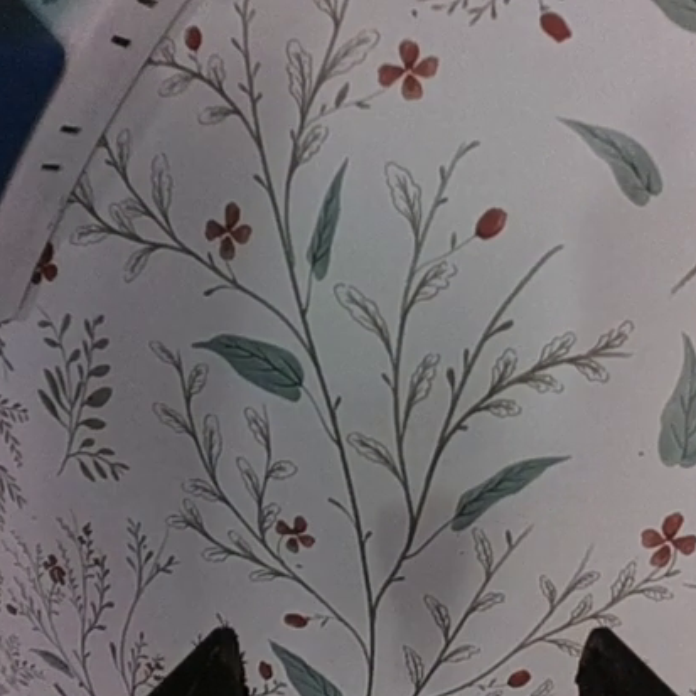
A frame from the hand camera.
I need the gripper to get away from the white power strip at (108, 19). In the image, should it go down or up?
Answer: Down
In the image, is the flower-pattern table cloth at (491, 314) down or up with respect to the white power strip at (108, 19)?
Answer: Down
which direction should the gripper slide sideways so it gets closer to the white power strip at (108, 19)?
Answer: Left
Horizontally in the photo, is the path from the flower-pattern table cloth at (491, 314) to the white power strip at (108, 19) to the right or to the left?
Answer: Left
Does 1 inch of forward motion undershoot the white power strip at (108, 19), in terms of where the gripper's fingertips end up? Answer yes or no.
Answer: Yes
